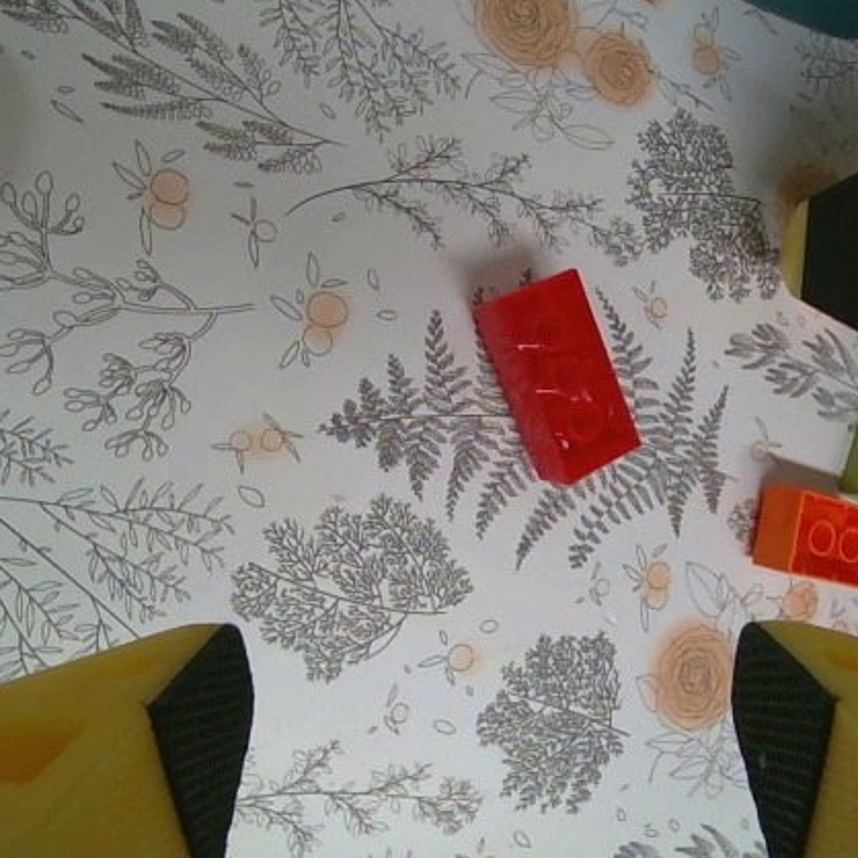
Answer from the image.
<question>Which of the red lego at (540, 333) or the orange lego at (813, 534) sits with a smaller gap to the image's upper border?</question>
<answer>the red lego</answer>
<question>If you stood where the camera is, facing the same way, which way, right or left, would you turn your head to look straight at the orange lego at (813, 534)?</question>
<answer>right</answer>
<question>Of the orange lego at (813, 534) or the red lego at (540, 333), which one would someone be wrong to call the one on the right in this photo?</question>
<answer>the red lego</answer>
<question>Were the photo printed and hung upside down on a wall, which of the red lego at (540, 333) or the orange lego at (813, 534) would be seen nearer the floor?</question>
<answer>the red lego</answer>
